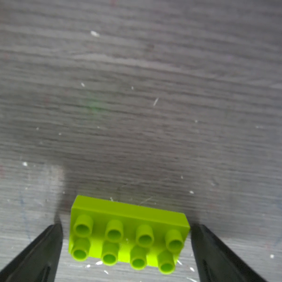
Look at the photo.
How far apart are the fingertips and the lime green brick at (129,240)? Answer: 1.2 centimetres
